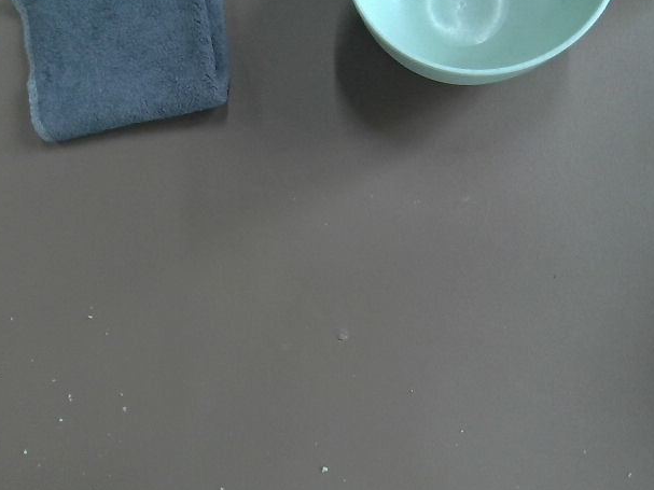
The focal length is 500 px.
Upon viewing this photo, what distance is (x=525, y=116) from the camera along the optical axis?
28.9 cm

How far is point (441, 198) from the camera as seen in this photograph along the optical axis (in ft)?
0.956

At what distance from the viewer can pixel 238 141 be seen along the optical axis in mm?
307

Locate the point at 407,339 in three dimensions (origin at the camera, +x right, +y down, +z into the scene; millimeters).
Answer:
(47, 55, 289)

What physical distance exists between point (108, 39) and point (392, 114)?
18.4 centimetres

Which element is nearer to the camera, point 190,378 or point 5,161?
point 190,378

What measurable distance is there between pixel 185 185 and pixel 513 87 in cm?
20.5

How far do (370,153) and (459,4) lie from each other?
0.102 m

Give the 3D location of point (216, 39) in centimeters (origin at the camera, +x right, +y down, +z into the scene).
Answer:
(-6.8, -12.7, 30.7)

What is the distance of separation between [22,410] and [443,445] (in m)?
0.258

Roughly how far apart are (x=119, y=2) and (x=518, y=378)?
332mm

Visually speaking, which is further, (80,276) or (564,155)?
(80,276)

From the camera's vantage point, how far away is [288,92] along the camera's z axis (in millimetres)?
306

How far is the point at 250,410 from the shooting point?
296 millimetres

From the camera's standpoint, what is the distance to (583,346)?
27.8cm

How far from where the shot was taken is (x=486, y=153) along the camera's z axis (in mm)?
290

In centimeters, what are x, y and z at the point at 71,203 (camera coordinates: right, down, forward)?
(-16.2, -2.7, 31.7)

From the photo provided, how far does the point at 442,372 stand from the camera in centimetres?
28.5

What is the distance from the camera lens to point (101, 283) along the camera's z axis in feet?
1.023

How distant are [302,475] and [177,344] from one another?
10.7cm

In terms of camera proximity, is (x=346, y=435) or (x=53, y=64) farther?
(x=53, y=64)
